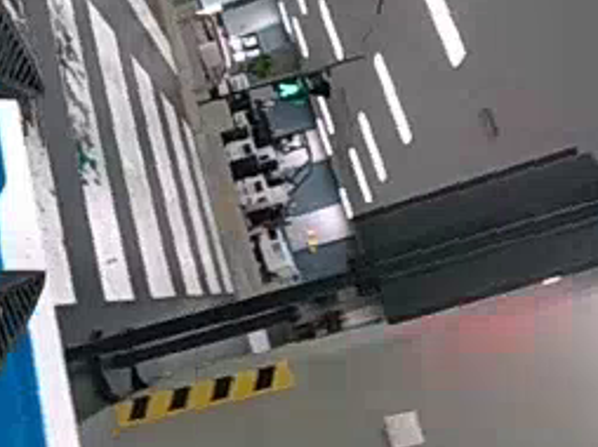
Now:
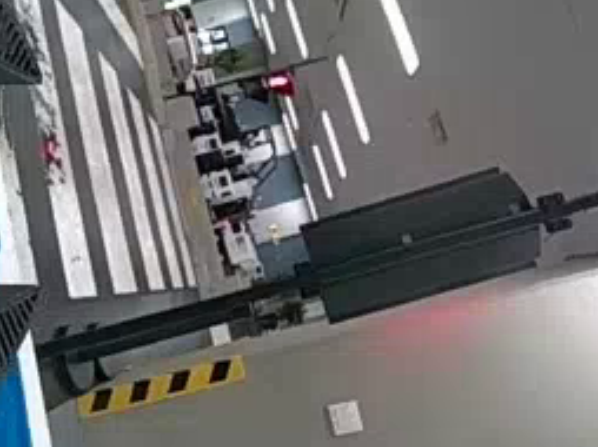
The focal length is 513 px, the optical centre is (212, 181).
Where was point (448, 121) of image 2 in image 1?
[499, 114]
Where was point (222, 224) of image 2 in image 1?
[258, 231]
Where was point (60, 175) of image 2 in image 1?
[94, 176]
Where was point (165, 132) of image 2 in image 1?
[199, 137]
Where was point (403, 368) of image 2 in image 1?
[467, 375]
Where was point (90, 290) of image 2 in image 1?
[127, 294]
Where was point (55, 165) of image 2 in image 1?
[89, 166]
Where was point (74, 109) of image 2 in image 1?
[107, 110]
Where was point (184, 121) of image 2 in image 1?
[218, 125]
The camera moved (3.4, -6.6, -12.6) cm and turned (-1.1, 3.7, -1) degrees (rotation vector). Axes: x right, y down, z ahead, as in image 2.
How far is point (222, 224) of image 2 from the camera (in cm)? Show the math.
In image 1: (258, 231)
Lens distortion: small
Without the rotation = (258, 231) rotated by (1.1, -3.7, 1) degrees = (224, 221)
Parallax in y = 221 - 224 = -3 px, too small to triangulate
Estimated depth ≈ 960.7 cm
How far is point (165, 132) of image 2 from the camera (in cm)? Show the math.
In image 1: (199, 137)
Lens distortion: small
Without the rotation = (199, 137) rotated by (1.1, -3.7, 1) degrees = (167, 126)
Parallax in y = 126 - 132 = -6 px, too small to triangulate
Estimated depth ≈ 733.4 cm
